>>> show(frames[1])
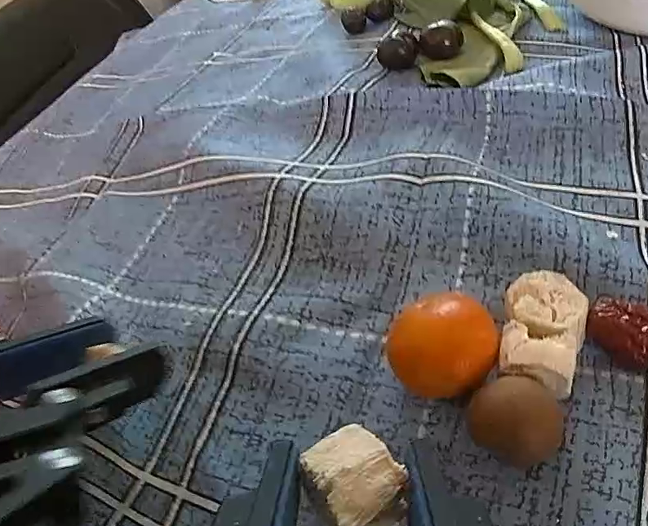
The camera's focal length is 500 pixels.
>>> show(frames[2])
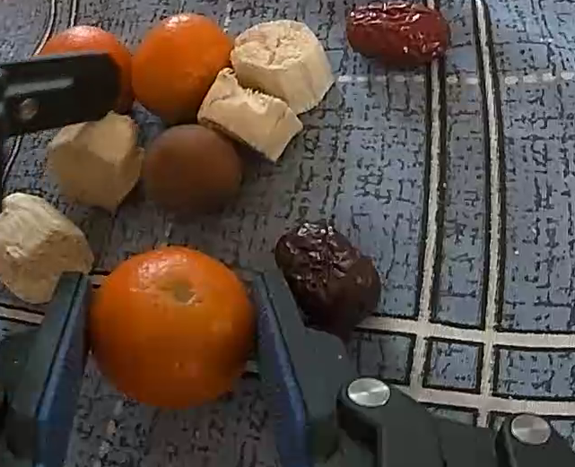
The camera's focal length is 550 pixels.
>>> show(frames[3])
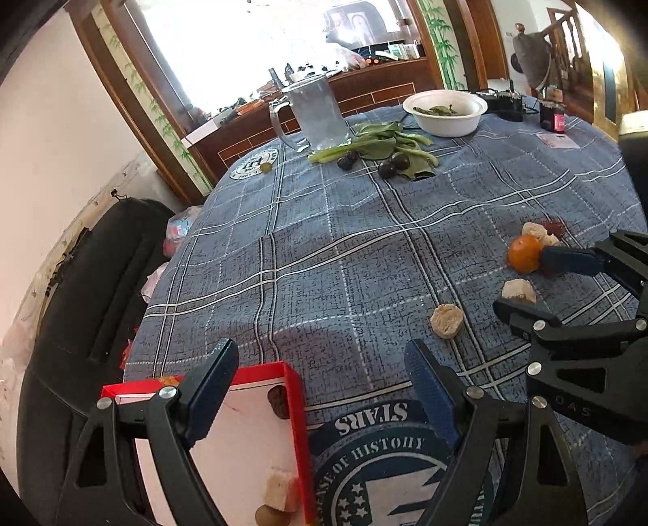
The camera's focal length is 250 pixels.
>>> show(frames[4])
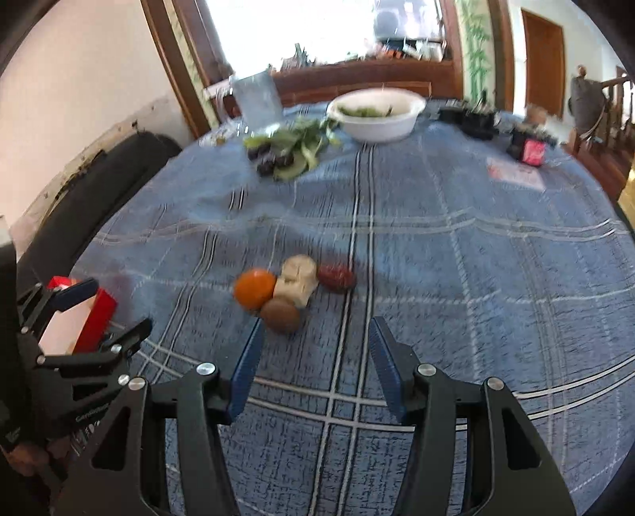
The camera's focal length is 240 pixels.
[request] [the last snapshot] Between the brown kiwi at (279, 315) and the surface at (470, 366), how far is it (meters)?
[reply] about 0.125 m
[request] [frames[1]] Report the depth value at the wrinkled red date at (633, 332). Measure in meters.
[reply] about 0.126 m
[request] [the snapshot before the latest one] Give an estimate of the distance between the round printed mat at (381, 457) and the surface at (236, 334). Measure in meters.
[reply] about 0.165 m
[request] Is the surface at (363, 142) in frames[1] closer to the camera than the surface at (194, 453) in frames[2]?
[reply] no
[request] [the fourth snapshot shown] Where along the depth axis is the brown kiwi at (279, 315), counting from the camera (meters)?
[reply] about 0.152 m
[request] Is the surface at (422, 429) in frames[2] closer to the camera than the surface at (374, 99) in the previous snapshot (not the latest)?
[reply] yes
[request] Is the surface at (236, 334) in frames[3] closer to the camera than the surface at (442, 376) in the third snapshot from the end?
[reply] no
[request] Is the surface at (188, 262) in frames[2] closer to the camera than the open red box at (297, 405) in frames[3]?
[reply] yes
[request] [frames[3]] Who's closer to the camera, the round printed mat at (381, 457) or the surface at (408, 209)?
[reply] the round printed mat at (381, 457)
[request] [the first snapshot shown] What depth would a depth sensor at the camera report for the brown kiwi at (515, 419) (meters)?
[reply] about 0.116 m
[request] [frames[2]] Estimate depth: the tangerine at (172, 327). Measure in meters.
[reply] about 0.105 m
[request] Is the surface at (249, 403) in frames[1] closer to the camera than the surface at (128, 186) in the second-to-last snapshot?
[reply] yes
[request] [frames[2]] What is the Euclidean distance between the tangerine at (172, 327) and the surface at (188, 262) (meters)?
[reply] about 0.015 m
